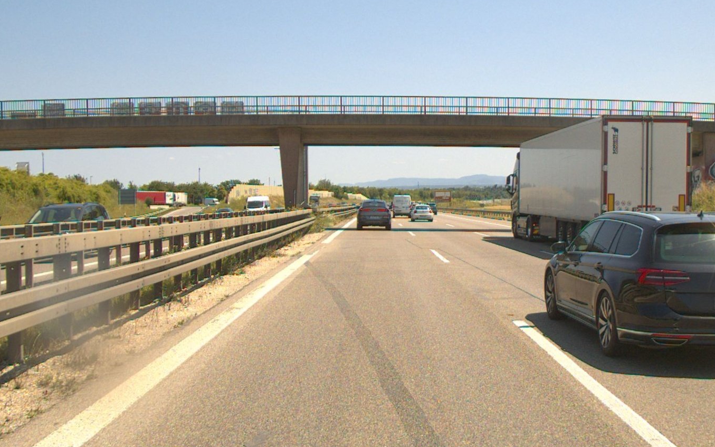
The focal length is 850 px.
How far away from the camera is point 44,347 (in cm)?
814

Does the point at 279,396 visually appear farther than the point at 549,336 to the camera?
No

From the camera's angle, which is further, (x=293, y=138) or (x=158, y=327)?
(x=293, y=138)

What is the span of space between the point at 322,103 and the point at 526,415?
141ft

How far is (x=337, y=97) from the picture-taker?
4844cm

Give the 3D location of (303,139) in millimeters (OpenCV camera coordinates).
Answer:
(-3146, -4662, 49690)

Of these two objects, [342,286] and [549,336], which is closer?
[549,336]

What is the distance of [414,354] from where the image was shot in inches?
351

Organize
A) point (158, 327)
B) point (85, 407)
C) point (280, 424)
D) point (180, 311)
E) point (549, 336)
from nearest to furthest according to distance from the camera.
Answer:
1. point (280, 424)
2. point (85, 407)
3. point (549, 336)
4. point (158, 327)
5. point (180, 311)

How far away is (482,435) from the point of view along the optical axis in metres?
5.86

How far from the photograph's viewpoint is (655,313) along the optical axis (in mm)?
7258

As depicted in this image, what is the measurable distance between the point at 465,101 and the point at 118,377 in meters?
42.1

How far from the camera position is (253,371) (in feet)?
26.4

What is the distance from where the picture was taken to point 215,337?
33.1 ft

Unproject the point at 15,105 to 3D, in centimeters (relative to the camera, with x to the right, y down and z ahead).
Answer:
(-1929, -639, 4889)

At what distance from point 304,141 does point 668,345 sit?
43.8 meters

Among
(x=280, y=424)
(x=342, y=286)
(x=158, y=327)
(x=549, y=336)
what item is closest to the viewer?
(x=280, y=424)

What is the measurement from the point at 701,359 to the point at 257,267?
1609cm

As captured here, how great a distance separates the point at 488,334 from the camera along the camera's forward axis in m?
10.2

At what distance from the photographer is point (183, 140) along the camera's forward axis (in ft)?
163

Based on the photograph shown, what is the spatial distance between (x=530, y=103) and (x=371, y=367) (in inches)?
1656

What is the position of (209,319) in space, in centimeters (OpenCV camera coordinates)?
(-199, 124, 1167)

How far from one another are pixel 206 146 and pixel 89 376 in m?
42.7
